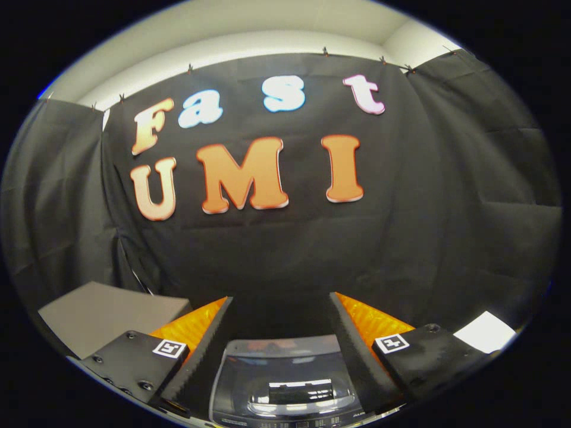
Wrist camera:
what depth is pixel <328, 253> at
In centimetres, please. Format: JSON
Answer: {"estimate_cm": 83.6}
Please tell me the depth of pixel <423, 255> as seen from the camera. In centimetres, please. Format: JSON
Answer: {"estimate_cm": 81.2}
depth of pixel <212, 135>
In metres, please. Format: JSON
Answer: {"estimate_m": 0.818}
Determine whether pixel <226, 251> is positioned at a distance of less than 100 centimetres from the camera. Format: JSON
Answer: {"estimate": true}
